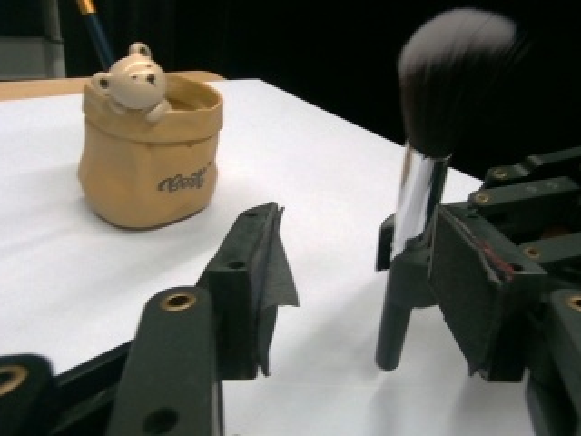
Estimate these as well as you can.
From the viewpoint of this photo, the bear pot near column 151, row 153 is 225 millimetres away.
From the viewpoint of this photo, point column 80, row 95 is 406 millimetres away.
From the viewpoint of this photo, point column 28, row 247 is 223 millimetres away.
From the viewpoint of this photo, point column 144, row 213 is 242 millimetres away.
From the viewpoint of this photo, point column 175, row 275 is 228 millimetres away.
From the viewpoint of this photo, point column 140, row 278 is 221 millimetres away.
